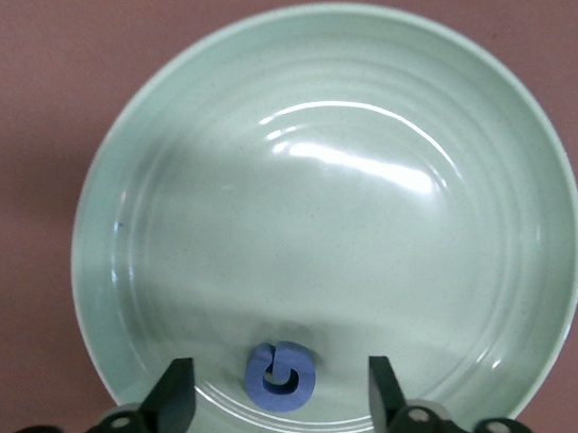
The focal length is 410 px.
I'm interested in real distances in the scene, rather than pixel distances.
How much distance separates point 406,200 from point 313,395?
0.316ft

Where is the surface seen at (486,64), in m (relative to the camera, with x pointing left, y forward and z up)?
(-0.072, 0.147, 0.055)

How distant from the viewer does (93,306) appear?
0.515 feet

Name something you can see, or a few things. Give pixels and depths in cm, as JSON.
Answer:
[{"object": "blue letter", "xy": [280, 372], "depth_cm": 17.7}]

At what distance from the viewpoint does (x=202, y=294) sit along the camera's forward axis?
0.576 feet

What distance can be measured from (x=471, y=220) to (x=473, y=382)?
74mm

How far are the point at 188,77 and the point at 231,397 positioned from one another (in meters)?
0.133

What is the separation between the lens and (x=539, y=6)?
0.560 feet

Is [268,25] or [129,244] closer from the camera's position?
[268,25]

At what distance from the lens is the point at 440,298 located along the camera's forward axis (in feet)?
0.593

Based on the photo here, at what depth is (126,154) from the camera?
15.2 cm

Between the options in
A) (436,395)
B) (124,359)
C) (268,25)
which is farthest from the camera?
(436,395)

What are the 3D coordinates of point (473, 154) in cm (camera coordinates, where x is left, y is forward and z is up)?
(-7.7, 17.0, 2.6)

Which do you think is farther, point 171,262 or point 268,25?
point 171,262

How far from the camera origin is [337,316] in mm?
180

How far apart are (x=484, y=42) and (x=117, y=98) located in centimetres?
15.4

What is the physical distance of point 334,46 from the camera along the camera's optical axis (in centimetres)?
15.5

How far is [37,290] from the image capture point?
6.98 inches
